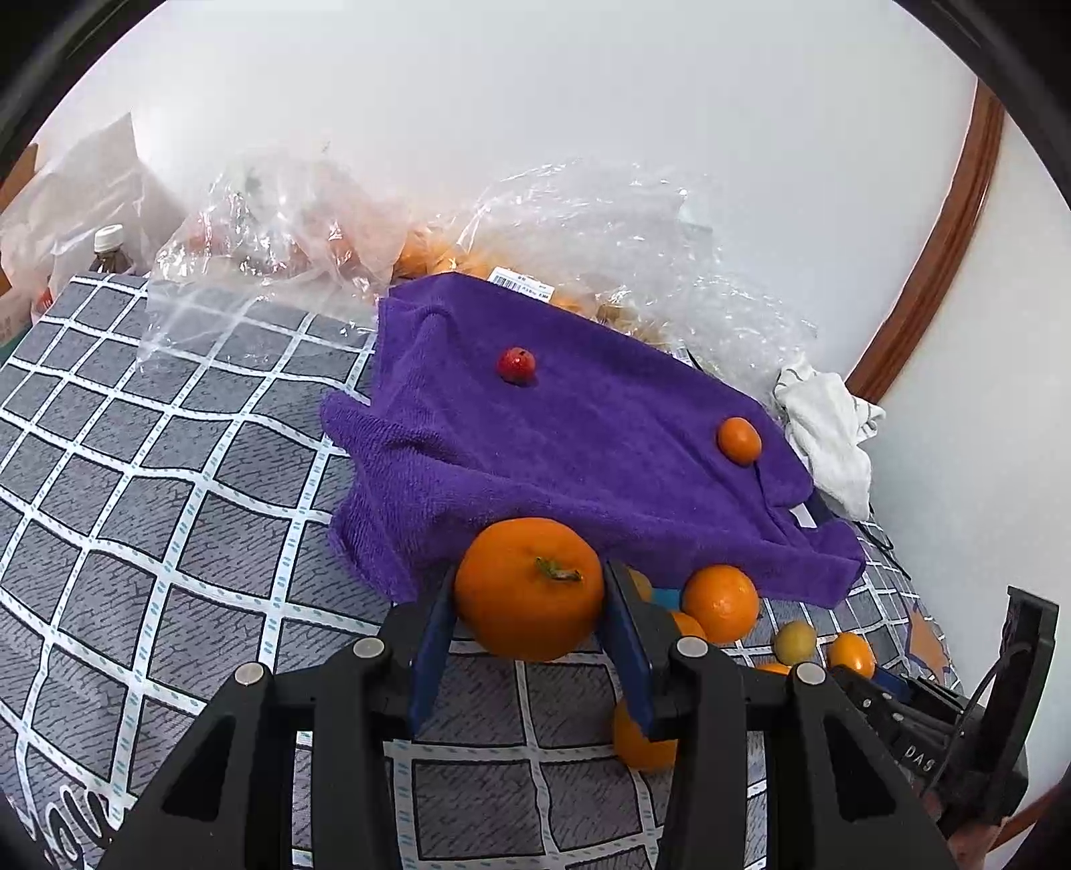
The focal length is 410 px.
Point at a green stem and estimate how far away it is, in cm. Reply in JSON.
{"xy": [548, 566], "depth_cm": 10.2}
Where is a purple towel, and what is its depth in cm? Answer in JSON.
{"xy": [608, 448], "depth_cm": 25.0}
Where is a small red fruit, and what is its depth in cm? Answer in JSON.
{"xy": [515, 367], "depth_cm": 24.9}
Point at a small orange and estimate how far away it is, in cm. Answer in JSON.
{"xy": [719, 596], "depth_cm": 16.6}
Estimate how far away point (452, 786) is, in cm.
9.1
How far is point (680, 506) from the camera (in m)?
0.238
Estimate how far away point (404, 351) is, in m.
0.194
